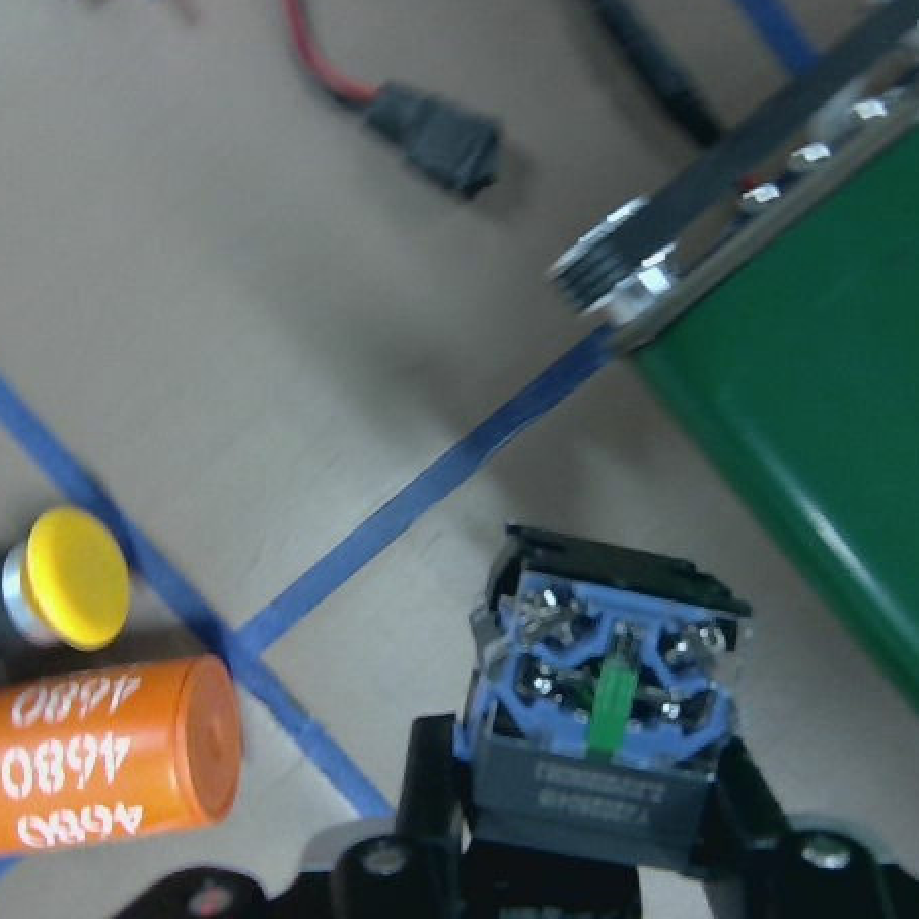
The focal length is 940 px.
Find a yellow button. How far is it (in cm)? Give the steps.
Location: (76, 569)
Opposite edges: (76, 510), (76, 646)
Span in the image = 646 - 510 = 136 px
Real span ≈ 3.7 cm
Distance from the camera = focal length * real span / span in the image = 940 * 3.7 / 136 = 25.6 cm
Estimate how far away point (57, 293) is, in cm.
27.6
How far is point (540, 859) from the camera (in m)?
0.132
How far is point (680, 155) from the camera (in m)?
0.272
